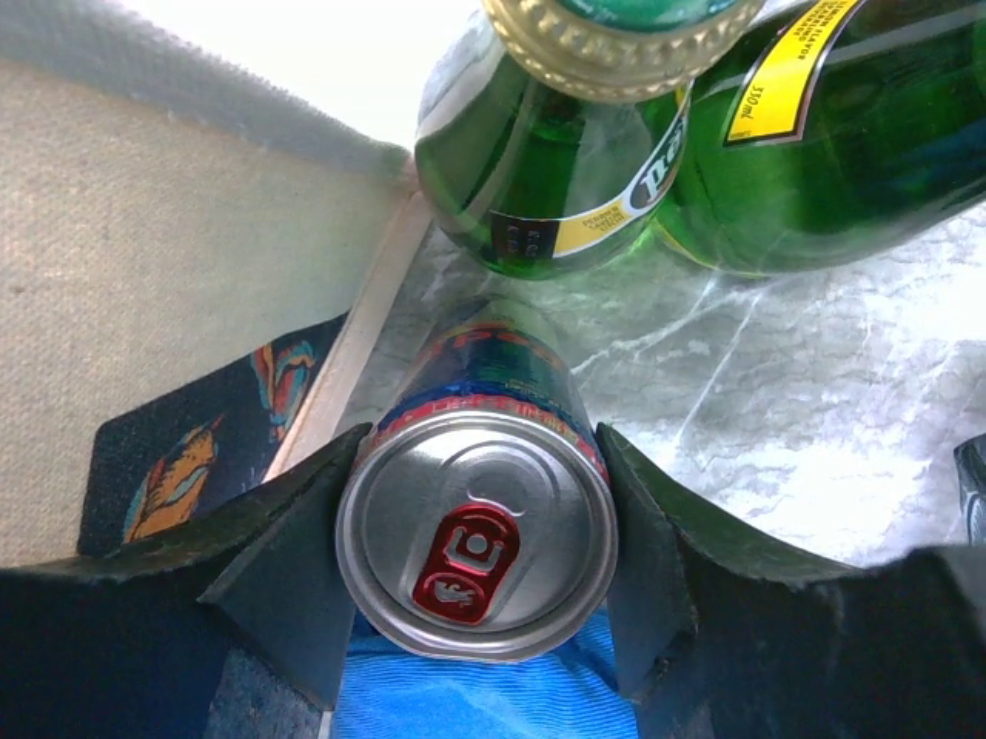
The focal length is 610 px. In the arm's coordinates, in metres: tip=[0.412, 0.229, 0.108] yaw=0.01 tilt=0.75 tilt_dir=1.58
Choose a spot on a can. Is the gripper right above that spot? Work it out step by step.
Can: at (478, 519)
Going straight down, the gripper lands at: (482, 440)
Offset right in the picture ≈ 0.002 m
Offset up in the picture ≈ -0.004 m
Picture right, in the arm's axes = (cos(yaw), sin(yaw)) = (cos(0.01), sin(0.01)) = (1.000, 0.010)
Picture up, in the arm's axes = (-sin(yaw), cos(yaw)) = (-0.010, 1.000)
Move = offset right × picture right + offset up × picture up = 0.002 × (1.000, 0.010) + (-0.004) × (-0.010, 1.000) = (0.002, -0.004) m
New position = tip + move = (0.412, 0.229) + (0.002, -0.004) = (0.414, 0.225) m
Distance to move = √(0.002² + (-0.004)²) = 0.004 m
Lined up (within 0.02 m)? 0.004 < 0.02, so yes
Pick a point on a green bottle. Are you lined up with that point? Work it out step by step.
Green bottle: at (837, 139)
Going straight down, the gripper lands at: (482, 440)
Offset right in the picture ≈ 0.069 m
Offset up in the picture ≈ 0.064 m
Picture right, in the arm's axes = (cos(yaw), sin(yaw)) = (cos(0.01), sin(0.01)) = (1.000, 0.010)
Picture up, in the arm's axes = (-sin(yaw), cos(yaw)) = (-0.010, 1.000)
Move = offset right × picture right + offset up × picture up = 0.069 × (1.000, 0.010) + 0.064 × (-0.010, 1.000) = (0.068, 0.065) m
New position = tip + move = (0.412, 0.229) + (0.068, 0.065) = (0.480, 0.294) m
Distance to move = √(0.068² + 0.065²) = 0.094 m
Lined up (within 0.02 m)? 0.094 ≥ 0.02, so no
